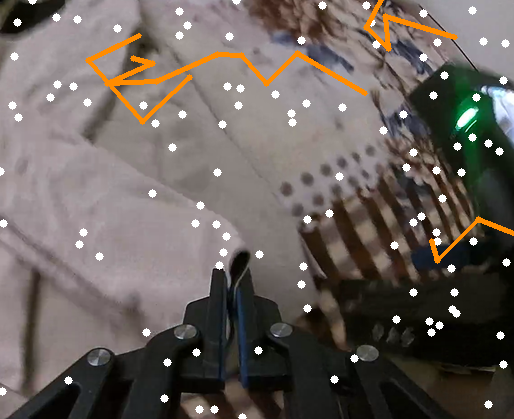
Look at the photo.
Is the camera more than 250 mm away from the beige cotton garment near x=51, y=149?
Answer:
No
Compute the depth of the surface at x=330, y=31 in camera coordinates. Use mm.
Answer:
259 mm
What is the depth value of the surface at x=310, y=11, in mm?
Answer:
264 mm
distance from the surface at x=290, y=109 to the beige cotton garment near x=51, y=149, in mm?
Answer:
188 mm
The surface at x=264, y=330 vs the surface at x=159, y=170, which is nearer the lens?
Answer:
The surface at x=264, y=330
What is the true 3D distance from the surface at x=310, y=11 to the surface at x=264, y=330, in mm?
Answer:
335 mm
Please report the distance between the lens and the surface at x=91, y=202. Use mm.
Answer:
142 mm
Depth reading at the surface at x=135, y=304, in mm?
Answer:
127 mm
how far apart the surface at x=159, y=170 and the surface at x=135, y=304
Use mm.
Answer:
96 mm
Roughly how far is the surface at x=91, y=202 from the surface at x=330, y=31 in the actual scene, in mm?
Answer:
294 mm
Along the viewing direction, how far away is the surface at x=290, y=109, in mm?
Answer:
215 mm
